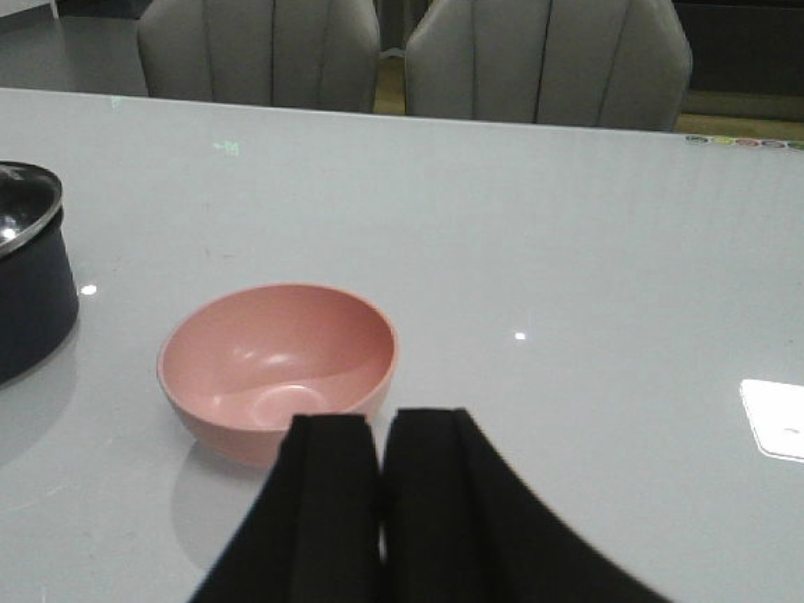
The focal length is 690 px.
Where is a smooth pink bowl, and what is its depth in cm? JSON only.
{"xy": [278, 362], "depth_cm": 44.2}
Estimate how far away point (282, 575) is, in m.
0.077
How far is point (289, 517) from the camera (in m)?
0.087
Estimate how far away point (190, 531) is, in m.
0.352
